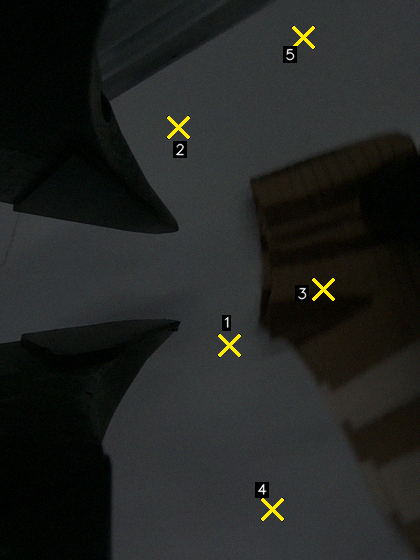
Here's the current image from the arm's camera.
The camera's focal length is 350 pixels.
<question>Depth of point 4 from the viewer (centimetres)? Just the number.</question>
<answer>20.1</answer>
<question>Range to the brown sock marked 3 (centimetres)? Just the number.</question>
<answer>19.0</answer>
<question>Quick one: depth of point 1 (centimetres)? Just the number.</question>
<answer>21.3</answer>
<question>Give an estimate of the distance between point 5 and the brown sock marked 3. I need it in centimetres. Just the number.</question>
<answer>15.6</answer>
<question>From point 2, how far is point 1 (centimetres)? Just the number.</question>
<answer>14.8</answer>
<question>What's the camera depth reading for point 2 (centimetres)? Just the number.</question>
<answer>22.9</answer>
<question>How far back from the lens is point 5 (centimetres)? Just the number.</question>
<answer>20.9</answer>
